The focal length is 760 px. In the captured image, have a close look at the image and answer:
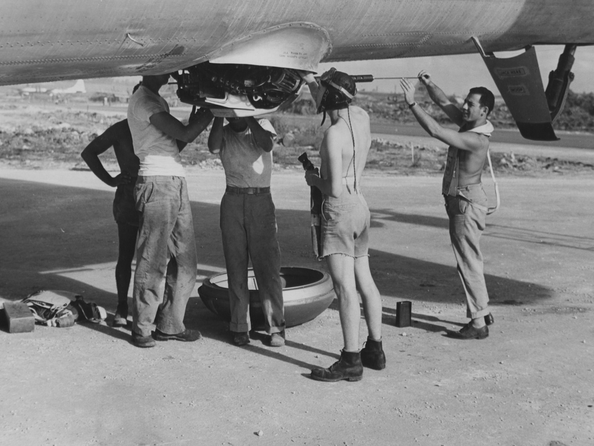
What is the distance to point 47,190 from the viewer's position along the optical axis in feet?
47.3

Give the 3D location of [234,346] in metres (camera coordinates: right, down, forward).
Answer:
(-0.50, 0.98, 6.00)

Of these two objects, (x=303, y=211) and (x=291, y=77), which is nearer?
(x=291, y=77)

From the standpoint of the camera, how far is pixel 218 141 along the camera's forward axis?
593cm

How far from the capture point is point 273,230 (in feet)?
19.7

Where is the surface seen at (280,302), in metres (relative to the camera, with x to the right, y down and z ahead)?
(-0.13, 0.63, 6.03)

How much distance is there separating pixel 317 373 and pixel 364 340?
950 mm

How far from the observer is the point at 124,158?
646 cm

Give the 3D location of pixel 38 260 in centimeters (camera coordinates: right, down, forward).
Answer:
(-307, 44, 897)

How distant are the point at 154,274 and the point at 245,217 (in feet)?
2.73

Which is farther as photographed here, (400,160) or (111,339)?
(400,160)

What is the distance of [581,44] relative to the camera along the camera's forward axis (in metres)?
7.32

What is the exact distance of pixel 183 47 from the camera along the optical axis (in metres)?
4.78

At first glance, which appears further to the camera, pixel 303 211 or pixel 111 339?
pixel 303 211

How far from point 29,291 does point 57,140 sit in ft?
61.3

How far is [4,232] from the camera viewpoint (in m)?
10.6

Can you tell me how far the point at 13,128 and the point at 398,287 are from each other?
25.6m

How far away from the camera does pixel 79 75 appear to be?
480cm

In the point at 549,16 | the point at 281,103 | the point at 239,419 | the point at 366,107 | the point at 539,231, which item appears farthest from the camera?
the point at 366,107

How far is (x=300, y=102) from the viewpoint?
64.8 m

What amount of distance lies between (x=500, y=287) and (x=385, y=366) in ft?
9.50

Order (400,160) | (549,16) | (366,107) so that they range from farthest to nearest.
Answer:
1. (366,107)
2. (400,160)
3. (549,16)

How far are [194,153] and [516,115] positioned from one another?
15997 mm
